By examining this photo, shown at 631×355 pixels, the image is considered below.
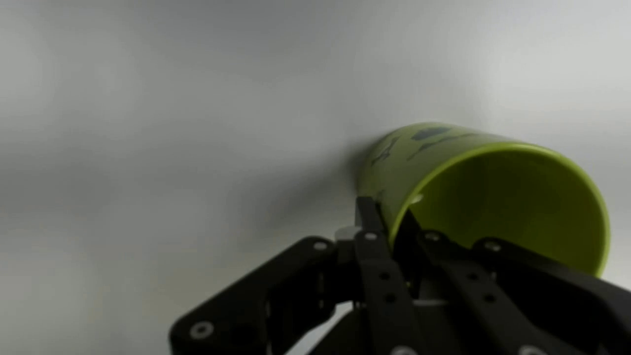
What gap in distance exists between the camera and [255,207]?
0.789 feet

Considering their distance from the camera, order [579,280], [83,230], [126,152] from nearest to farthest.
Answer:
[579,280] → [126,152] → [83,230]

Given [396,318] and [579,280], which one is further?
[579,280]

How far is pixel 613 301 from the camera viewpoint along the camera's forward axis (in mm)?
94

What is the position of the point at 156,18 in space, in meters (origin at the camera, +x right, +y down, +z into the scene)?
(-0.088, -0.088, 0.197)

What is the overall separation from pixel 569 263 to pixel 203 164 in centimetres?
19.9

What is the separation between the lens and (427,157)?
147mm

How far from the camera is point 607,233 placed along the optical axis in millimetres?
141

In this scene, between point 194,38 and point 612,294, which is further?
point 194,38

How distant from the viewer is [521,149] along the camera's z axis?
13.3 cm

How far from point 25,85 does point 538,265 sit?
0.268 m

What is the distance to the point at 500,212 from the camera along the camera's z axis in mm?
203

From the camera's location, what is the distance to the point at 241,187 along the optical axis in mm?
235

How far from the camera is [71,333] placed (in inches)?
10.94

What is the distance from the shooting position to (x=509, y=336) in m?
0.074

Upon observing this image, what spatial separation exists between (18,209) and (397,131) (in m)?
0.250

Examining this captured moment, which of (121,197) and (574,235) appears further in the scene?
(121,197)

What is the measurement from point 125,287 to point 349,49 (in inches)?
8.93

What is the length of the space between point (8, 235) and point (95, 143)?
0.098m

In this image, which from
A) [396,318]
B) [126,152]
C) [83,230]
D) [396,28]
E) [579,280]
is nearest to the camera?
[396,318]

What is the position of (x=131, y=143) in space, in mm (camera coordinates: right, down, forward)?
(-115, -22, 223)

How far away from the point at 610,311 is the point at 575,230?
7.3 centimetres

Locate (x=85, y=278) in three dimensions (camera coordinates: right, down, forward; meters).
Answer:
(-0.167, 0.072, 0.260)
